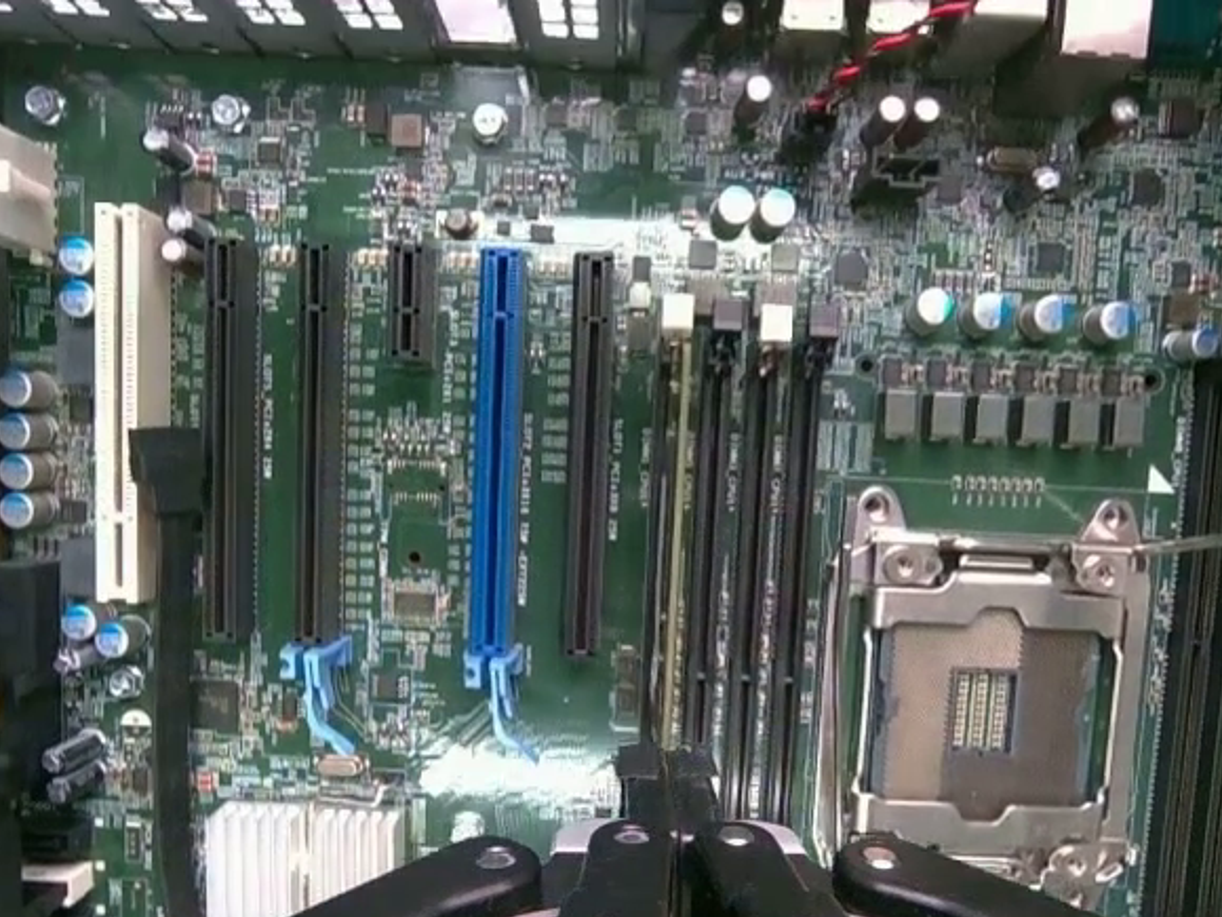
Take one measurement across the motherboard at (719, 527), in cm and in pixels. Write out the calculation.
Real span ≈ 26.8 cm
Edges: (6, 520), (1171, 532)
Span in pixels = √((1171 − 6)² + (532 − 520)²) = 1165 px
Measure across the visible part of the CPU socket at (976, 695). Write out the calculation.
Real span ≈ 6.6 cm
Edges: (864, 689), (1137, 704)
Span in pixels = √((1137 − 864)² + (704 − 689)²) = 273 px
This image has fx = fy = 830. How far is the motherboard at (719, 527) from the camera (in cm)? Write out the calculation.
Distance from the camera = focal length × real span / span in pixels = 830 × 26.8 / 1165 = 19.1 cm
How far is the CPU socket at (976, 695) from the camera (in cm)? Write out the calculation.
Distance from the camera = focal length × real span / span in pixels = 830 × 6.6 / 273 = 20.1 cm
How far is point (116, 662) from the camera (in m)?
0.196
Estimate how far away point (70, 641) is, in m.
0.190
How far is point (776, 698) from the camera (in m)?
0.194
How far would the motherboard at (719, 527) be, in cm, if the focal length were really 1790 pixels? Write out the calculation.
Distance from the camera = focal length × real span / span in pixels = 1790 × 26.8 / 1165 = 41.2 cm
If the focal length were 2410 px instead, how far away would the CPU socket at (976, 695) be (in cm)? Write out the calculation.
Distance from the camera = focal length × real span / span in pixels = 2410 × 6.6 / 273 = 58.3 cm
